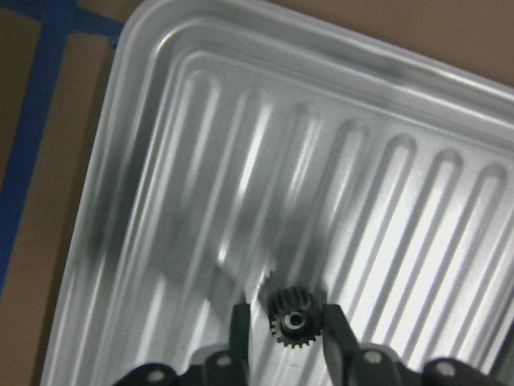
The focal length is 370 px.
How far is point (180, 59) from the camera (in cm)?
13.7
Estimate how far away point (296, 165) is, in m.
0.147
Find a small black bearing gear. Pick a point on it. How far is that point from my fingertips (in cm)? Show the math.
Where the fingertips would meet: pixel (286, 327), depth ~ 16.0 cm
Small black bearing gear: pixel (293, 309), depth ~ 14.6 cm
Ahead = object depth - fingertip depth = 14.6 - 16.0 = -1.4 cm
Right of the fingertips ~ 0.2 cm
Down from the fingertips ~ -1.2 cm
Distance = sqrt(ahead**2 + right**2 + down**2) = sqrt((-1.4)**2 + 0.2**2 + (-1.2)**2) = 1.9 cm
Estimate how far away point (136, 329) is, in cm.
15.6
